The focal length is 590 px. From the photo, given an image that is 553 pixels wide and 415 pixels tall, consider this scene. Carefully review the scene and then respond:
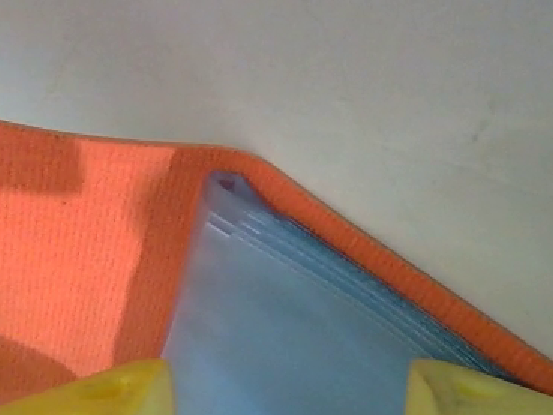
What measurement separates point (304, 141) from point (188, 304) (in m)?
0.044

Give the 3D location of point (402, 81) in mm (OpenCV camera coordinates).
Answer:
(19, -19, 89)

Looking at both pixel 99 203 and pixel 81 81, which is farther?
pixel 81 81

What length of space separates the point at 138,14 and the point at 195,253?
55 millimetres

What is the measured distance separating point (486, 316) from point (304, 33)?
0.055m

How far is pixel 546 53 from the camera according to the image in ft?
0.243

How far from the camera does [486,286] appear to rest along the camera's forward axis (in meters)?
0.089

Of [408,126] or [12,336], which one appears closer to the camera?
[408,126]

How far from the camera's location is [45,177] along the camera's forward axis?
0.114 metres

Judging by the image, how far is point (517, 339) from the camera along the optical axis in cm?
8.8

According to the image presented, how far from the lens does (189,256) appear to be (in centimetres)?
12.1

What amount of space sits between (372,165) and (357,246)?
1.5 centimetres

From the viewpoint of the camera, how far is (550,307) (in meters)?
0.083

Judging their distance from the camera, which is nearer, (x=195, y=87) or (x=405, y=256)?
(x=405, y=256)

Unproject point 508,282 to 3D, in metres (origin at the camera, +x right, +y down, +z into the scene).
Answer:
(0.034, 0.011, 0.087)

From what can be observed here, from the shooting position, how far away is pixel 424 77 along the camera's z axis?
8.7 cm

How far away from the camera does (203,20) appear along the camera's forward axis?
0.378 feet
